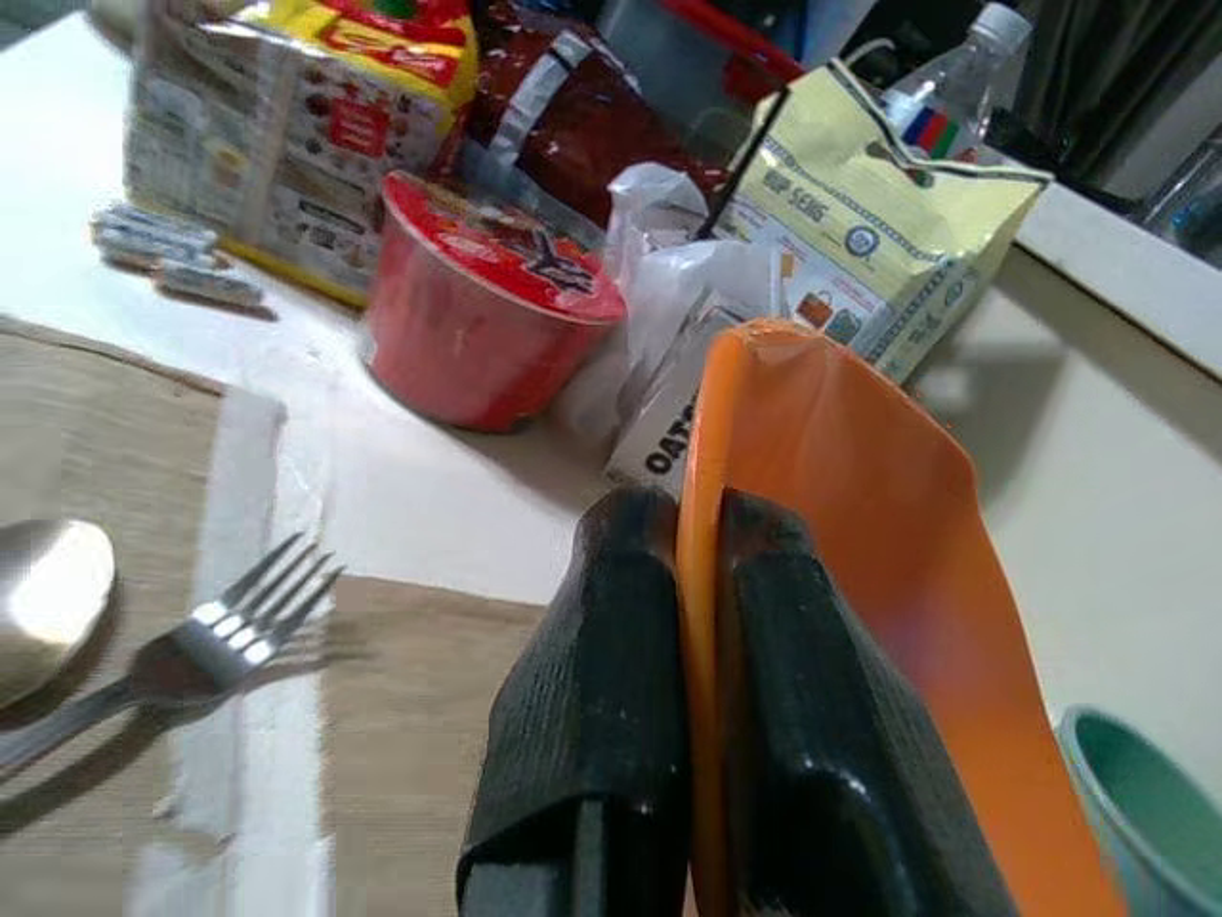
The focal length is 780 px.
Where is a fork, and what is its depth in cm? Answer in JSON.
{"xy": [193, 652], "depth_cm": 21.5}
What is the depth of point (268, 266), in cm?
38.0
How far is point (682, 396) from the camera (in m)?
0.35
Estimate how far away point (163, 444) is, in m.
0.27
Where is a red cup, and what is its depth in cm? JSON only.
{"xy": [487, 308], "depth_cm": 31.7}
